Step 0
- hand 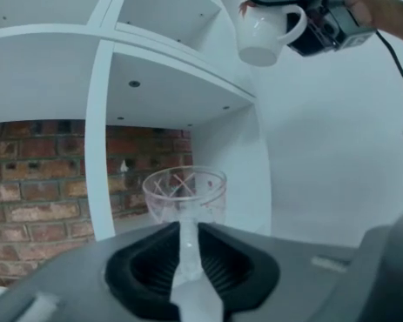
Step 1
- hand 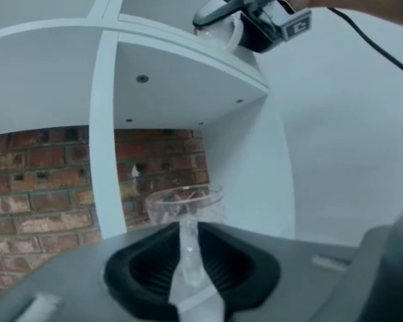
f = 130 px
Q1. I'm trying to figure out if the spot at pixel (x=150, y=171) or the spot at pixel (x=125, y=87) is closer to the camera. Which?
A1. The spot at pixel (x=125, y=87) is nearer the lens.

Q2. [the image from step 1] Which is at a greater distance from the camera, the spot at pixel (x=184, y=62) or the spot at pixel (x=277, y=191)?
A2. The more distant is the spot at pixel (x=277, y=191).

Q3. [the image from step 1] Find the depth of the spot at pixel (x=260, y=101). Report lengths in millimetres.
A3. I'd estimate 255 millimeters.

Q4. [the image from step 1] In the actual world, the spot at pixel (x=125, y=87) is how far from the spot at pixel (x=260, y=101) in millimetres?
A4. About 254 millimeters apart.

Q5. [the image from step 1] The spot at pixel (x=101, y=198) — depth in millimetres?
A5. 64 millimeters, roughly.

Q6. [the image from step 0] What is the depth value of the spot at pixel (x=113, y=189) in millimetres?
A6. 338 millimeters.

